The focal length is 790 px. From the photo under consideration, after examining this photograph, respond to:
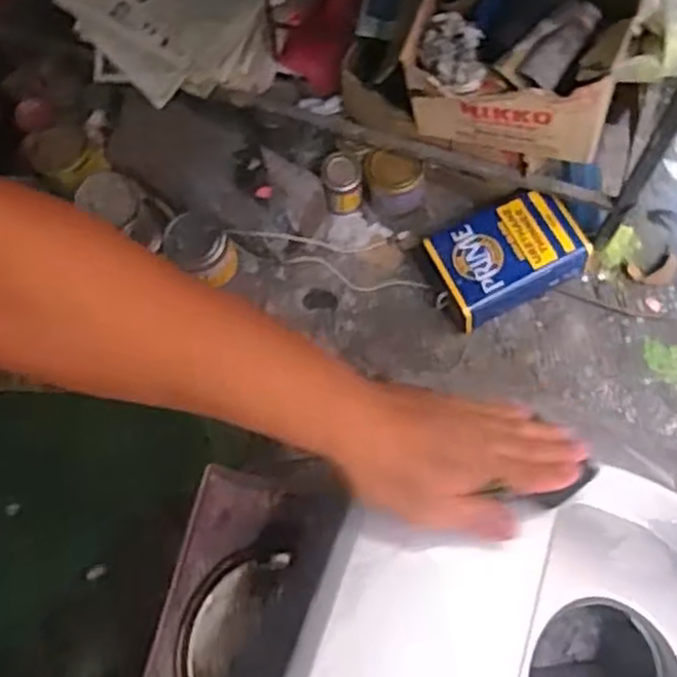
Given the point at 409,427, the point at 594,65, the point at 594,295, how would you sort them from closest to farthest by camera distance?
the point at 409,427, the point at 594,65, the point at 594,295

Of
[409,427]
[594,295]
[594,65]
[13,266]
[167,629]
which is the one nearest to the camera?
[13,266]

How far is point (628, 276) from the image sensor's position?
4.598 ft

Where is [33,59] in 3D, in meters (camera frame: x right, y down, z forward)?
(-0.575, -0.541, 1.510)

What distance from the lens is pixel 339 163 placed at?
1393mm

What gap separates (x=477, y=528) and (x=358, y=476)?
0.085 m

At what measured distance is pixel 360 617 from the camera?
508 mm

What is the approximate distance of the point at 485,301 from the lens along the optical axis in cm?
131.9

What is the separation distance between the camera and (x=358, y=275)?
1.476m

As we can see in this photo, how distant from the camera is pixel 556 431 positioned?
569mm

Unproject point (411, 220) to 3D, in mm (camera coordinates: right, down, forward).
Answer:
(145, -233, 1492)

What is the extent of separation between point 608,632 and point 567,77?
2.323 ft

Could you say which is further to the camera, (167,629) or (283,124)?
(283,124)

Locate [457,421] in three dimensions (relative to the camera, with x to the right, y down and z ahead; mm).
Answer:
(80, 51, 519)

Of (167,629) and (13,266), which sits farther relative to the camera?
(167,629)

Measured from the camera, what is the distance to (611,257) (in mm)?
1409

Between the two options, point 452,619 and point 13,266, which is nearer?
point 13,266

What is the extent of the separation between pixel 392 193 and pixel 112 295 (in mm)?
1052

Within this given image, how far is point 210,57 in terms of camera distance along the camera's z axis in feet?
4.481

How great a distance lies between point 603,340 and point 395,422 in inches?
39.09

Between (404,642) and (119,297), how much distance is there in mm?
272

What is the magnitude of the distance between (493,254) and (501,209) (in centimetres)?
8.5

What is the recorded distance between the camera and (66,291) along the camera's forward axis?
0.404 metres
